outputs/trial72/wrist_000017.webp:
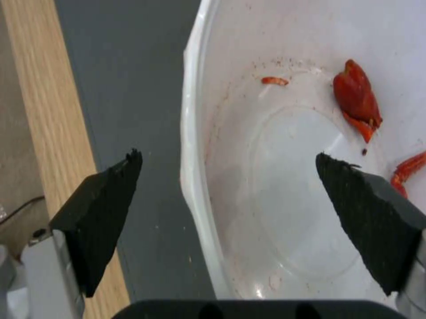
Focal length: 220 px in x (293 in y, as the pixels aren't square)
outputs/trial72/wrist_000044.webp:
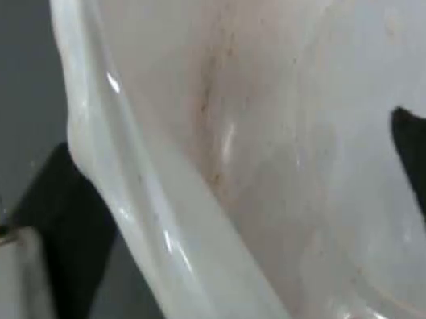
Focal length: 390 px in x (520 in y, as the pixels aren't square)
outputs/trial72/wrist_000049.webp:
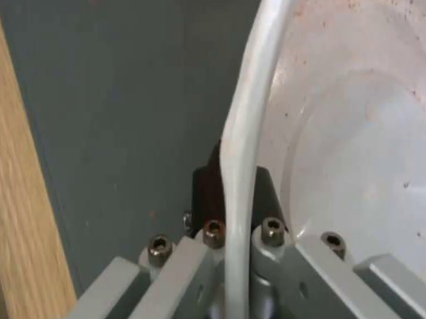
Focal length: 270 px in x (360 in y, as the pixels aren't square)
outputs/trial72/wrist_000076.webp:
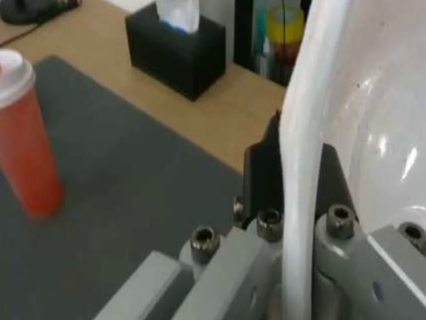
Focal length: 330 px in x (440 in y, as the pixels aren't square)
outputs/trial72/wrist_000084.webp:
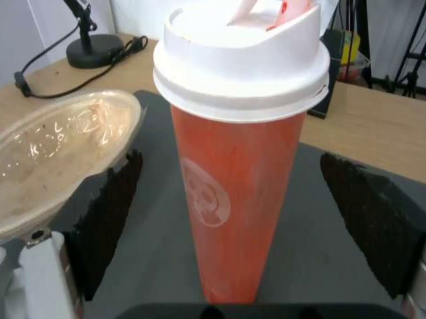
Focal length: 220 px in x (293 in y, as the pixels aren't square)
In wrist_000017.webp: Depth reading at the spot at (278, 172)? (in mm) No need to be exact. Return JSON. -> {"estimate_mm": 184}
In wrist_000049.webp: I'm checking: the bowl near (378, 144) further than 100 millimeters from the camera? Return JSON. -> {"estimate": true}
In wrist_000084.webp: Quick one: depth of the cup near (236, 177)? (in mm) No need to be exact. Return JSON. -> {"estimate_mm": 98}
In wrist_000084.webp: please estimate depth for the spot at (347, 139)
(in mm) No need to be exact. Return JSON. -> {"estimate_mm": 382}
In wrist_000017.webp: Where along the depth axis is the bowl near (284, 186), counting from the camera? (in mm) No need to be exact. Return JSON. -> {"estimate_mm": 182}
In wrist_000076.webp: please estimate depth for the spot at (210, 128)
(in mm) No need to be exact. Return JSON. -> {"estimate_mm": 691}
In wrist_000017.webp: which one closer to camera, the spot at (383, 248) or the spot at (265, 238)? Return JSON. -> {"estimate": "spot at (383, 248)"}
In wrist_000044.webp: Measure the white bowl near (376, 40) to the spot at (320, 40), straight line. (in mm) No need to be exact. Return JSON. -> {"estimate_mm": 24}
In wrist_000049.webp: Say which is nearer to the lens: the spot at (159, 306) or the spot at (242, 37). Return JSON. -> {"estimate": "spot at (159, 306)"}
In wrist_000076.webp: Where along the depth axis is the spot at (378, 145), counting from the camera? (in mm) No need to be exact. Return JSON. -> {"estimate_mm": 178}
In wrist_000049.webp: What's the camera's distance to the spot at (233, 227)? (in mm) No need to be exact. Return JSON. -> {"estimate_mm": 94}
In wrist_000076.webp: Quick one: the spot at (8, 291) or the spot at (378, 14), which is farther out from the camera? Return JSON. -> {"estimate": "spot at (8, 291)"}
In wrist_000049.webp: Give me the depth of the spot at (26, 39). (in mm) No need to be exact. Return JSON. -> {"estimate_mm": 180}
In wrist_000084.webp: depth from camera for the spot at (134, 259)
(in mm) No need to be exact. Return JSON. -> {"estimate_mm": 234}
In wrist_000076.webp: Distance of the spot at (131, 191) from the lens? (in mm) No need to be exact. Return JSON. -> {"estimate_mm": 590}
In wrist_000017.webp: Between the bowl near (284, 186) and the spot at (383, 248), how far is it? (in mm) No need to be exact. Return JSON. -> {"estimate_mm": 102}
